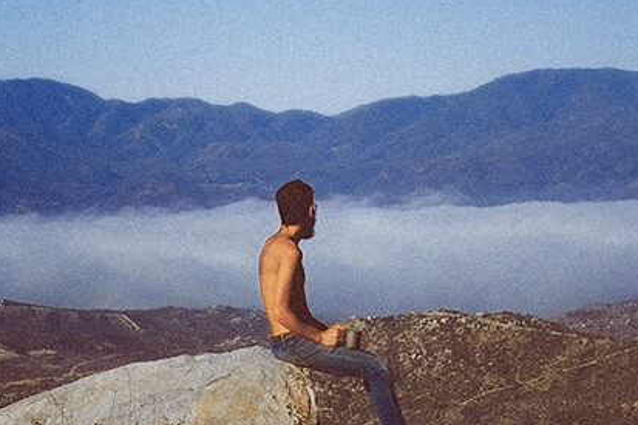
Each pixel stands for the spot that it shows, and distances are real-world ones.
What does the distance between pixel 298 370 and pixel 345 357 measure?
81 cm

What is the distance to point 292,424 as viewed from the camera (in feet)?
29.4

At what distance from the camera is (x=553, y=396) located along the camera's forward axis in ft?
105

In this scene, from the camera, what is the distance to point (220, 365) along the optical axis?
9671 mm

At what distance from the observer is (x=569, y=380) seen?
33.6 metres

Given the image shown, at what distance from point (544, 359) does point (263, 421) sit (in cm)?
2824

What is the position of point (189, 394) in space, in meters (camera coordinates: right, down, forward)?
(-0.98, 1.37, 9.35)

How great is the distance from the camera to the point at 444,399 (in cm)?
3412

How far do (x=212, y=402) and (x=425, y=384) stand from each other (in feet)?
90.6

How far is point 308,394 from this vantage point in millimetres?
9315

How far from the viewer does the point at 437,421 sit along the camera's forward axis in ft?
102

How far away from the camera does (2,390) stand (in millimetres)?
64447

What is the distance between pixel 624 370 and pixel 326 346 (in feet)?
87.1

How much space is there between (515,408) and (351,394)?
4868 millimetres

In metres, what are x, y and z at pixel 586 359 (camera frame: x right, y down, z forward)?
(7.68, 4.20, 35.55)

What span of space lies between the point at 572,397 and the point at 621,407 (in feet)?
8.36

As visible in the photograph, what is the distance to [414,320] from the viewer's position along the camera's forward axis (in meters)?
40.6

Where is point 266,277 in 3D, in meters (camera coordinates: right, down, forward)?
(-0.37, 0.46, 8.74)
